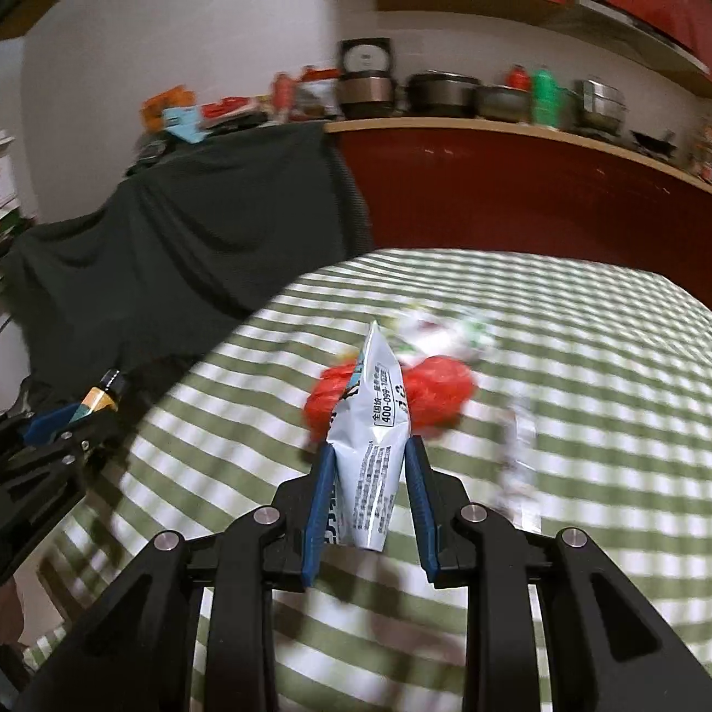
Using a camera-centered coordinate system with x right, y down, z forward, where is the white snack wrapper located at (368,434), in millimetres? (0, 23, 119)
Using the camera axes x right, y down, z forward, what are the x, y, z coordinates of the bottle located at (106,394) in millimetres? (-164, 16, 163)
